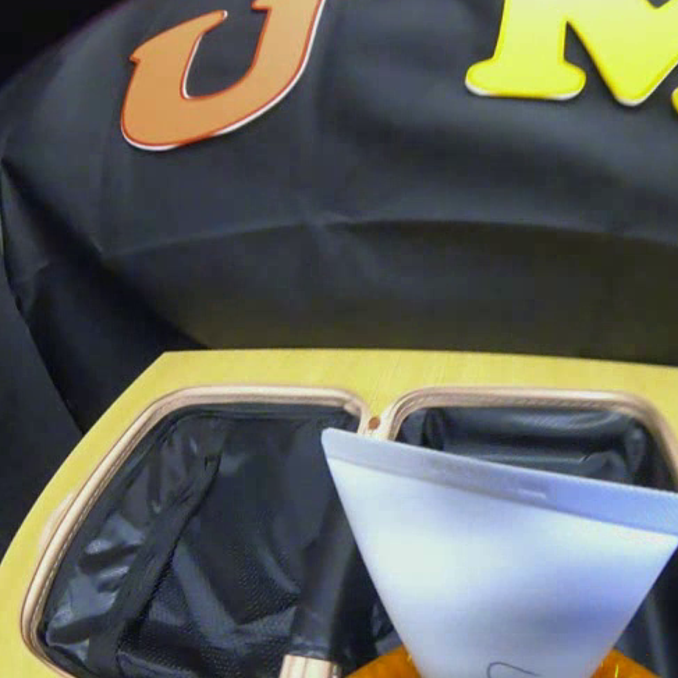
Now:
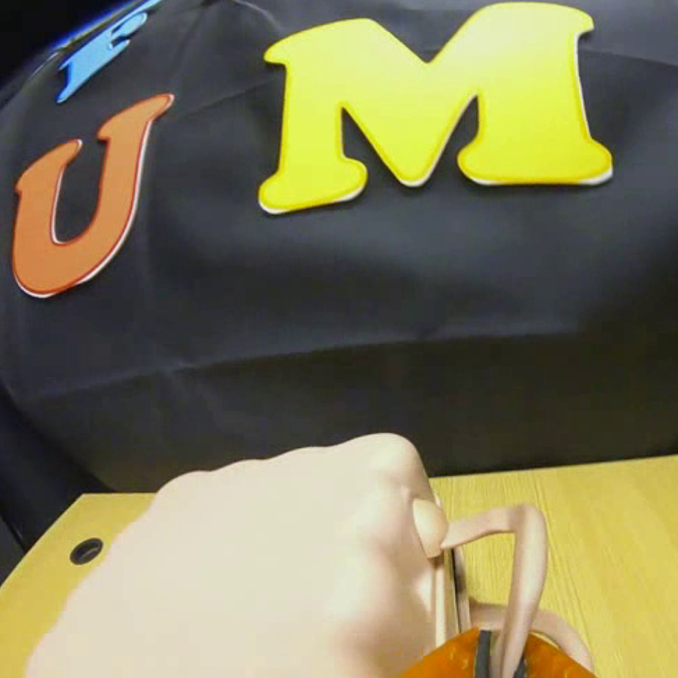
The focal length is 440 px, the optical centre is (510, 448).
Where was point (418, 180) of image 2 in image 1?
[634, 100]
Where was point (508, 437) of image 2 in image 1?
[652, 338]
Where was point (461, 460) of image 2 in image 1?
[603, 345]
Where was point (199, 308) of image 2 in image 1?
[369, 165]
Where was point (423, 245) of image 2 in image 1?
[630, 154]
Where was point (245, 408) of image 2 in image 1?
[401, 271]
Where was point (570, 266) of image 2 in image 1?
out of view
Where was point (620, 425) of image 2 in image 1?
out of view
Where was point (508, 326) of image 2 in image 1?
out of view
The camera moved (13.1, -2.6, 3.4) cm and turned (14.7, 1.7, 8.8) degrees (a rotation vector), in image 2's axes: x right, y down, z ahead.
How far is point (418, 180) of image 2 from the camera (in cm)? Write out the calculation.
In image 1: (634, 100)
Lens distortion: too large to triangulate
Depth ≈ 30.6 cm
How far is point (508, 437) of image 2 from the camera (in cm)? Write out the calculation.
In image 1: (652, 338)
Lens distortion: too large to triangulate
Depth ≈ 44.8 cm
